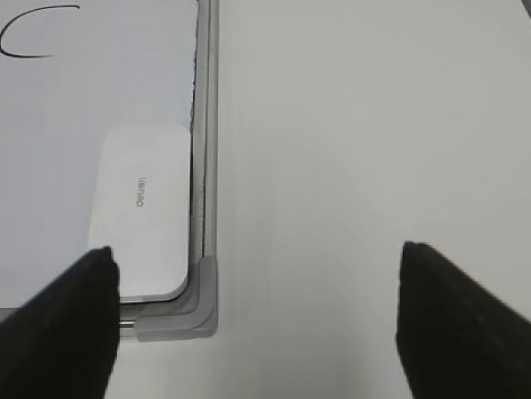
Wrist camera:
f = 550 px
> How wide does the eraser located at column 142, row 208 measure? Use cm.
6.6
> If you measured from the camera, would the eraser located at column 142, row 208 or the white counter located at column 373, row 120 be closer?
eraser
